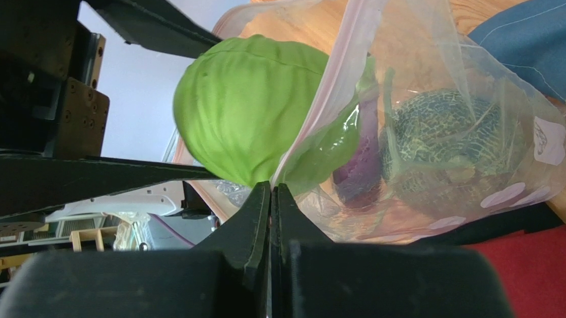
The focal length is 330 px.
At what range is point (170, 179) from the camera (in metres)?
0.169

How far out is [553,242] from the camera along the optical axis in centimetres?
27.9

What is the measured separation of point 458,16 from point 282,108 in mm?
332

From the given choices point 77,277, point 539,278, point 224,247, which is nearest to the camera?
point 77,277

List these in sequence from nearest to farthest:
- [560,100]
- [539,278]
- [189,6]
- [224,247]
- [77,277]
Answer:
1. [77,277]
2. [224,247]
3. [560,100]
4. [539,278]
5. [189,6]

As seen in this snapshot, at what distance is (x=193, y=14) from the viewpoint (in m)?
0.667

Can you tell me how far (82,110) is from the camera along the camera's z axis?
0.165 meters

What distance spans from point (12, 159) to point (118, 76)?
0.666 metres

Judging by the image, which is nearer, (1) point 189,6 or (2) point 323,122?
(2) point 323,122

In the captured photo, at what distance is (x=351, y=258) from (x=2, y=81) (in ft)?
0.505

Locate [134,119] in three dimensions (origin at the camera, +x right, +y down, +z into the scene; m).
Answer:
(-0.366, -0.097, 0.790)

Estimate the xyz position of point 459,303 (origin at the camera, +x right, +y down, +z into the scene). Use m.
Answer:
(0.016, 0.013, 0.031)

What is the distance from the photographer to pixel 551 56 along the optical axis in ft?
0.777

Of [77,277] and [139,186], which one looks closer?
[77,277]

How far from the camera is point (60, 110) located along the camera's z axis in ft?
0.484

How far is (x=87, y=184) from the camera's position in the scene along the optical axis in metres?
0.137

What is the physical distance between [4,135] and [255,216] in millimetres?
111

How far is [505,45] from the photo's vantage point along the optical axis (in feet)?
0.848

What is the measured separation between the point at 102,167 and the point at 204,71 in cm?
6.3

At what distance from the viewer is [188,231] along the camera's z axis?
0.804 m

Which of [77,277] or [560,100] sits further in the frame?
[560,100]

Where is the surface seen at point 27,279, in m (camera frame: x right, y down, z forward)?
(-0.026, 0.012, 0.032)

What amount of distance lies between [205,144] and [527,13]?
26.5 cm
